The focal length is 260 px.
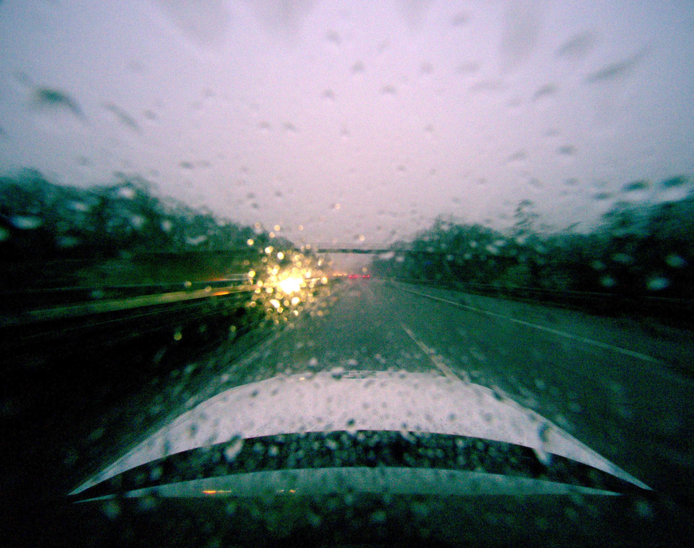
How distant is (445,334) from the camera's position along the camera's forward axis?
650 cm

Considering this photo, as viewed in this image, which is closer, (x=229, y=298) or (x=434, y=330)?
(x=434, y=330)

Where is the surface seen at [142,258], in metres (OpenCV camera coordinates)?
(-33.44, -2.19, 41.50)

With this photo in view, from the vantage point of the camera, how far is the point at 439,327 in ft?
24.2

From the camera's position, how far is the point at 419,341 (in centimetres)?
595

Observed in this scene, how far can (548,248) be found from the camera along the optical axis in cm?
3605

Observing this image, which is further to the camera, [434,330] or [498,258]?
[498,258]

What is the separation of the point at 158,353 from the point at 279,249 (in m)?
39.2

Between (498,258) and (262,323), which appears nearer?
(262,323)

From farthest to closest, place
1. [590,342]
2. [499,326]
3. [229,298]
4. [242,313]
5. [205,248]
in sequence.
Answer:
[205,248]
[242,313]
[229,298]
[499,326]
[590,342]

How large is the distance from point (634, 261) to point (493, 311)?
39.5 meters

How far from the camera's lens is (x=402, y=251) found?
4305 centimetres

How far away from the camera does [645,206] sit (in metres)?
31.1

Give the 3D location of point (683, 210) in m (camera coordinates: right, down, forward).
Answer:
(46.31, -8.58, 36.24)

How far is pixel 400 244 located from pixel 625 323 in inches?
1378

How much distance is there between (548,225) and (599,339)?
119 feet

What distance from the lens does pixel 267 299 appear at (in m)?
12.7

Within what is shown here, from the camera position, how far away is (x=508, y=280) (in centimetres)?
3866

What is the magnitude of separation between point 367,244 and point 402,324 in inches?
1390

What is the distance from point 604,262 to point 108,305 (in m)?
48.8

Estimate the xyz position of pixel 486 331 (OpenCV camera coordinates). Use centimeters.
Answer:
(339, 148, 654)

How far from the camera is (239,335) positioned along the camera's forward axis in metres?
6.57

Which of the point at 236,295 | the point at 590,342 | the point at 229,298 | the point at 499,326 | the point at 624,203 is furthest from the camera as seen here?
the point at 624,203
